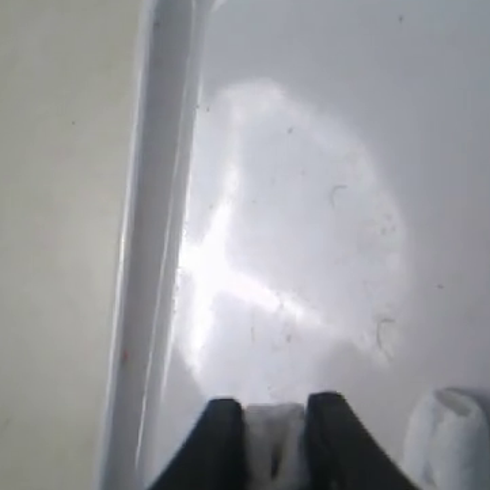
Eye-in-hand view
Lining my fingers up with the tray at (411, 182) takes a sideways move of 3 centimeters right.
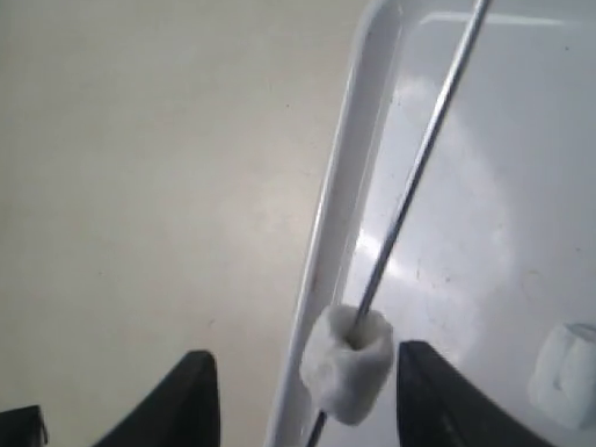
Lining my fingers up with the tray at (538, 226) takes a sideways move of 8 centimeters right.
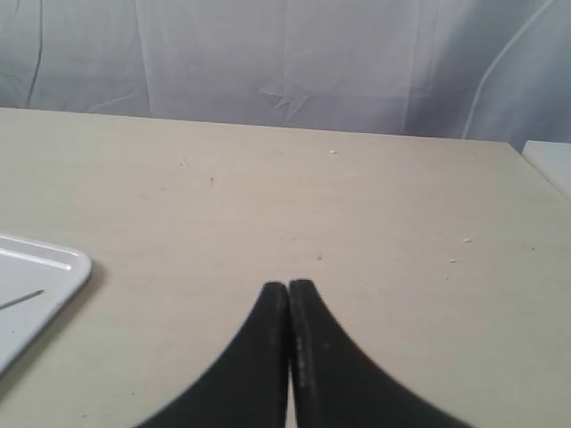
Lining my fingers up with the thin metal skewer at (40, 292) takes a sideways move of 20 centimeters left.
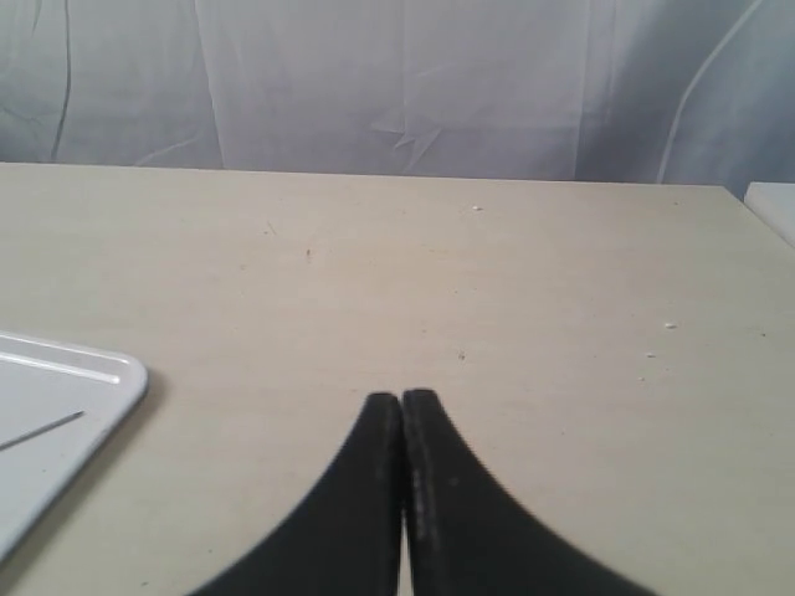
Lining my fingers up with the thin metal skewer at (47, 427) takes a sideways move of 20 centimeters left.
